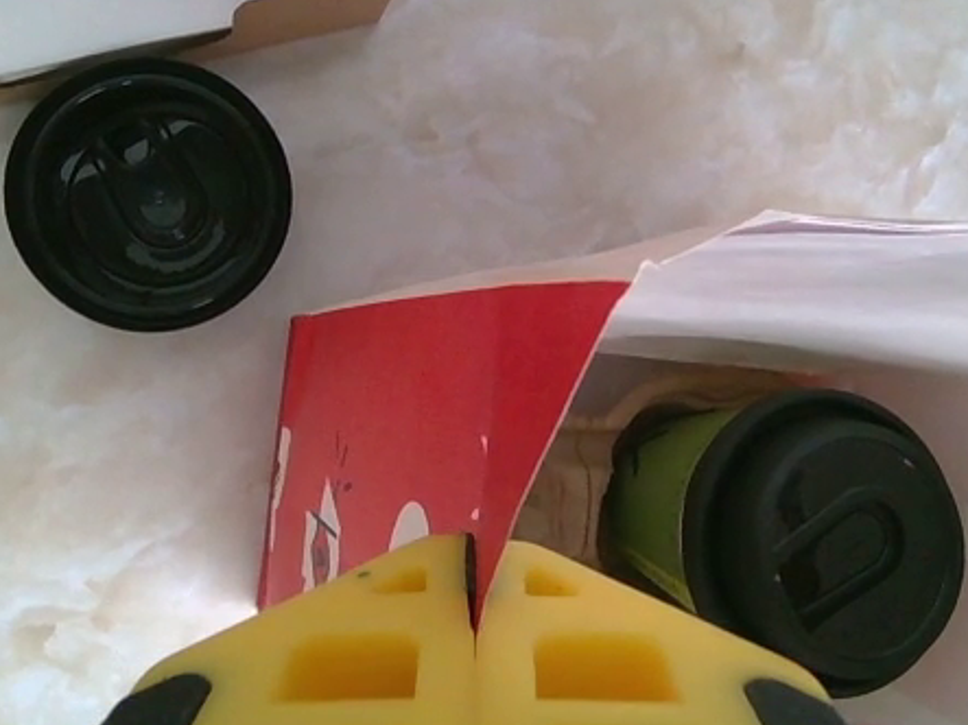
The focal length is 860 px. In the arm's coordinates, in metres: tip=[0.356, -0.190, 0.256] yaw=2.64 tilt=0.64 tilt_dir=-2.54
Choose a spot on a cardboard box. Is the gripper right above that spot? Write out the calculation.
Cardboard box: at (302, 12)
Spot straight below the gripper: (270, 429)
Gap right in the image ≈ 0.002 m
Gap up in the image ≈ 0.147 m
Image right, in the arm's axes = (cos(yaw), sin(yaw)) = (cos(2.64), sin(2.64)) = (-0.877, 0.481)
Image up, in the arm's axes = (-sin(yaw), cos(yaw)) = (-0.481, -0.877)
Move = gap right × image right + gap up × image up = 0.002 × (-0.877, 0.481) + 0.147 × (-0.481, -0.877) = (-0.072, -0.128) m
Target = tip + move = (0.356, -0.190) + (-0.072, -0.128) = (0.284, -0.318) m
Length of the move = √((-0.072)² + (-0.128)²) = 0.147 m
Lined up (within 0.02 m)? 0.147 ≥ 0.02, so no
